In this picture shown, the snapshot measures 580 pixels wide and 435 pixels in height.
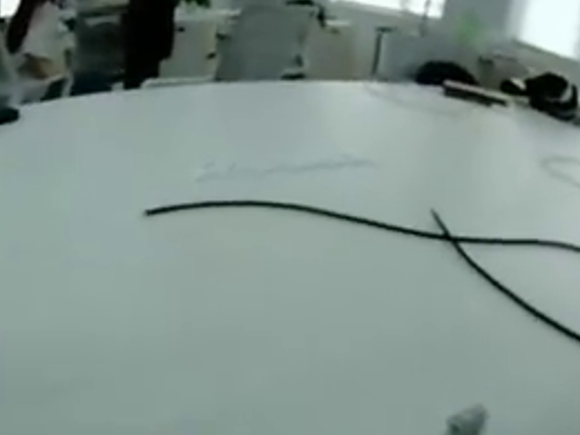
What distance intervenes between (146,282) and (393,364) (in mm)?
248

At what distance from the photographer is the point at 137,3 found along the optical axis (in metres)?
2.29

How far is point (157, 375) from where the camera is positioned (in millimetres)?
342

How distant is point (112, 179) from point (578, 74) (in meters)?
2.56

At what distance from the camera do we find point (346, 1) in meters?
4.21

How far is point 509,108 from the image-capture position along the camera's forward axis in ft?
4.64

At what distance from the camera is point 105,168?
69.1cm

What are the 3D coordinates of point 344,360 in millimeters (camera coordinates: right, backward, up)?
(44, -373, -117)

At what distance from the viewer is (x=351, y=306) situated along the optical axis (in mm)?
438

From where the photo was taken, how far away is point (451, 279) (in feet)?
1.61

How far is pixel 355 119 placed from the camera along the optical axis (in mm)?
1018

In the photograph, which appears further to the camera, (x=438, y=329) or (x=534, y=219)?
(x=534, y=219)

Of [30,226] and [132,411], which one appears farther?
[30,226]

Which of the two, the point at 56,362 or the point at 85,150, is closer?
the point at 56,362

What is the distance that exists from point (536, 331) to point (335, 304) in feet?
0.68

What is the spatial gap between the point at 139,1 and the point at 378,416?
2530 millimetres

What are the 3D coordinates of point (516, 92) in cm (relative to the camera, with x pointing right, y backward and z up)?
(83.7, -160.1, 49.9)
